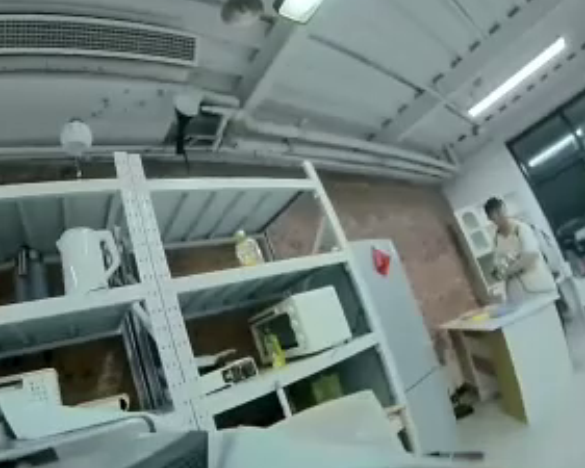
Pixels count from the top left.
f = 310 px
Does the spot at (x=311, y=258) lie farther from the camera than the spot at (x=175, y=273)? Answer in JSON. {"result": false}
Guess how far the spot at (x=348, y=288) is from the lens. [m] Answer in JSON. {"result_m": 1.61}
What's the z-distance of the spot at (x=411, y=402) from the camera, in m? Answer in JSON. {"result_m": 1.45}
Is the spot at (x=438, y=362) in excess of 3.2 m from the lens? Answer in JSON. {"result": false}
Which has the lower depth value, the spot at (x=407, y=82) or the spot at (x=296, y=377)? Answer in JSON. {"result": "spot at (x=296, y=377)"}
What's the as-the-crow-flies distance from the spot at (x=296, y=377) to the spot at (x=407, y=82), in m? Answer in JSON. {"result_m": 2.89}
